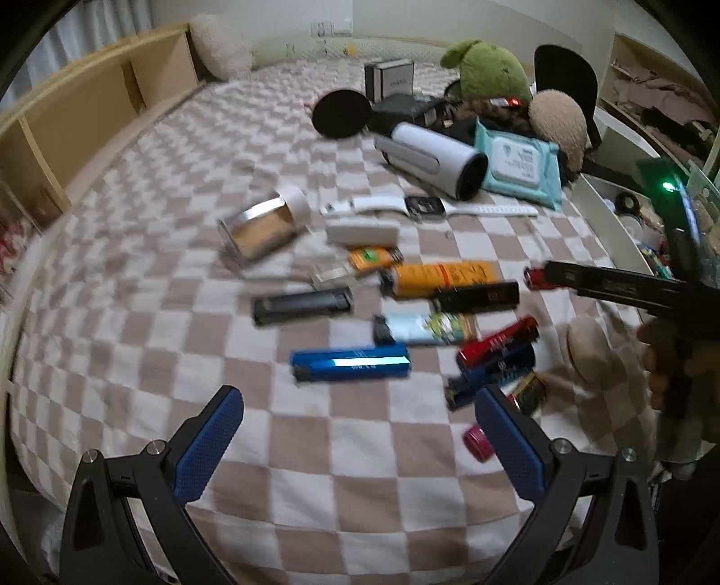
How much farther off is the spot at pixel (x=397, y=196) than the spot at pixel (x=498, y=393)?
That's about 0.199 m.
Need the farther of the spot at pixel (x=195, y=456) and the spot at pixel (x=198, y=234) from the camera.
That would be the spot at pixel (x=198, y=234).
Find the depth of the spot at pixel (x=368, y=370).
Depth: 0.180 m.
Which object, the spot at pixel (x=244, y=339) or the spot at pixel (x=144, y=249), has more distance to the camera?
The spot at pixel (x=144, y=249), it's more distant.
